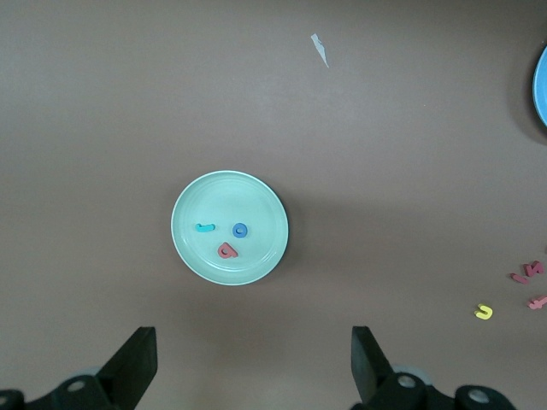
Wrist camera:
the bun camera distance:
Not in frame.
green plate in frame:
Yes.
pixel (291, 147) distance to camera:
21.3 inches.
